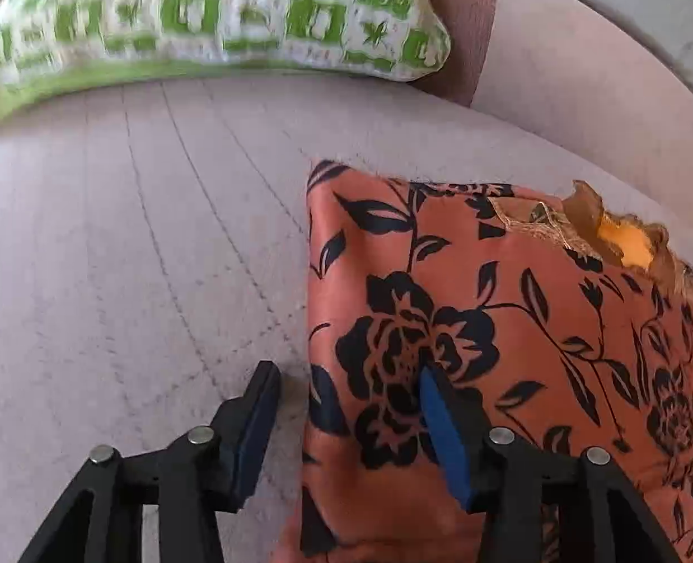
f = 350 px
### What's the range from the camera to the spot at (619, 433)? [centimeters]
11.1 cm

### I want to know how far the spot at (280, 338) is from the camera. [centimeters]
13.5 cm

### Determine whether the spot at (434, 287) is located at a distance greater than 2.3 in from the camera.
yes

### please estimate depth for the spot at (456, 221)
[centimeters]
16.5 cm

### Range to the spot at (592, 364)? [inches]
5.1 in

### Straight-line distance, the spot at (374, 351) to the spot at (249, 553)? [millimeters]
84 mm

